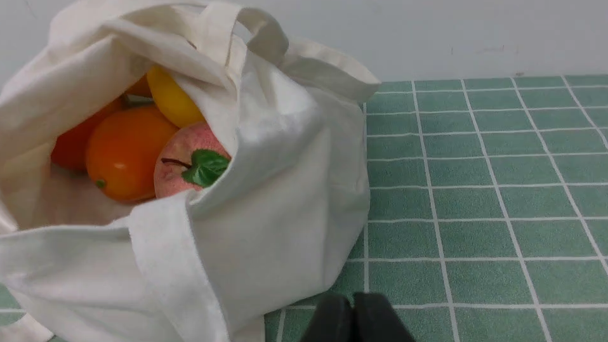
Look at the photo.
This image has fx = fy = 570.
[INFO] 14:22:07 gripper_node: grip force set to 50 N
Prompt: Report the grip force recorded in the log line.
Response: 50 N

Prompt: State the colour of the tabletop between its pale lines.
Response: The tabletop is green.

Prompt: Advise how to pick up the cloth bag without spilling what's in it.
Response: Lift it upright by the handles.

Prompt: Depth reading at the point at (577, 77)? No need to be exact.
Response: 531 mm

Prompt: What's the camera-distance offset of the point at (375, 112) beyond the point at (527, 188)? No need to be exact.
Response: 95 mm

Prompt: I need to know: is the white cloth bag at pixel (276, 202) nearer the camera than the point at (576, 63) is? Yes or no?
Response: yes

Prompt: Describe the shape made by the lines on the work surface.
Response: The lines form a grid of rectangles.

